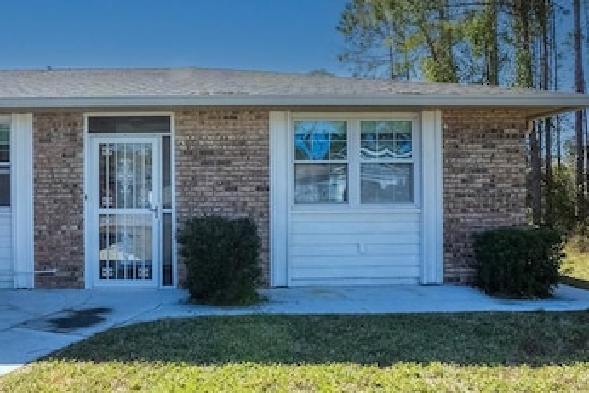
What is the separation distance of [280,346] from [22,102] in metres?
4.60

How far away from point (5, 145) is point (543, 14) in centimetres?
1302

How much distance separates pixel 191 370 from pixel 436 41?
15.0 meters

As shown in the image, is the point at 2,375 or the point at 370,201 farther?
the point at 370,201

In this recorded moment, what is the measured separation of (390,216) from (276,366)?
4234 mm

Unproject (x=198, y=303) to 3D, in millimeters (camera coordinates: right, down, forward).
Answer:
(-1213, 1335, 6486)

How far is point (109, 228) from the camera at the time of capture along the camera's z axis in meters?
7.24

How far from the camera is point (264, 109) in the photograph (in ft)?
24.7

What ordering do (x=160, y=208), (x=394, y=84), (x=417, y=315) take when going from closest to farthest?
(x=417, y=315)
(x=160, y=208)
(x=394, y=84)

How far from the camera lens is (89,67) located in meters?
10.1

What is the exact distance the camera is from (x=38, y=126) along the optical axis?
700 centimetres

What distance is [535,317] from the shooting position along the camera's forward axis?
244 inches

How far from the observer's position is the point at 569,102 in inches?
303

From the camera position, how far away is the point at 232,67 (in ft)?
35.5

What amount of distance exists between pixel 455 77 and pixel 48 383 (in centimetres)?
1517

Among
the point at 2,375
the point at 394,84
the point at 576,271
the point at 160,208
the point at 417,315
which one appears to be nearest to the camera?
the point at 2,375

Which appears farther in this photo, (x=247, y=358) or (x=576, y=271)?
(x=576, y=271)

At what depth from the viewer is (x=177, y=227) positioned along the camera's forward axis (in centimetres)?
732

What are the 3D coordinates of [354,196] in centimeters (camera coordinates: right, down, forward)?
(83, 0, 797)

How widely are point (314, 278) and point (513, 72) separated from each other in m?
10.3

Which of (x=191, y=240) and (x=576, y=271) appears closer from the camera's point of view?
(x=191, y=240)

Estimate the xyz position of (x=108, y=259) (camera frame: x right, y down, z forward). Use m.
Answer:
(-2.67, 0.90, 7.26)

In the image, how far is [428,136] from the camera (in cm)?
797
